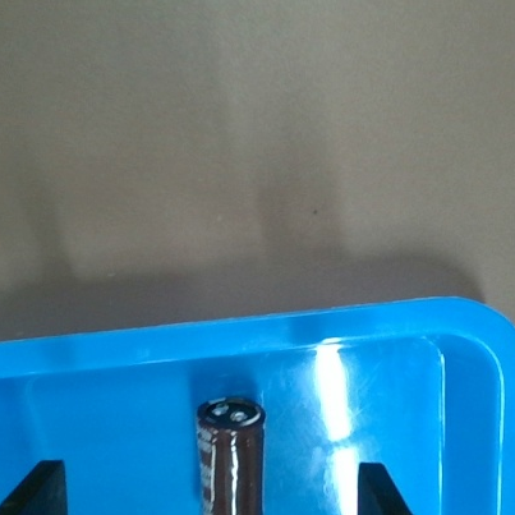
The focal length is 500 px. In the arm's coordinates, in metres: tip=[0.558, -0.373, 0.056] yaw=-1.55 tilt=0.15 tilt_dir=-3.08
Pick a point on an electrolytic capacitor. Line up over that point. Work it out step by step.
Electrolytic capacitor: at (231, 476)
Where the gripper would land: (216, 437)
Error right in the picture ≈ 0.006 m
Error up in the picture ≈ -0.018 m
Picture right, in the arm's axes = (cos(yaw), sin(yaw)) = (cos(-1.55), sin(-1.55)) = (0.021, -1.000)
Picture up, in the arm's axes = (-sin(yaw), cos(yaw)) = (1.000, 0.021)
Move = error right × picture right + error up × picture up = 0.006 × (0.021, -1.000) + (-0.018) × (1.000, 0.021) = (-0.018, -0.006) m
Target = tip + move = (0.558, -0.373) + (-0.018, -0.006) = (0.540, -0.379) m
Length of the move = √((-0.018)² + (-0.006)²) = 0.019 m
Lined up to begin with (within 0.02 m)? 0.019 < 0.02, so yes
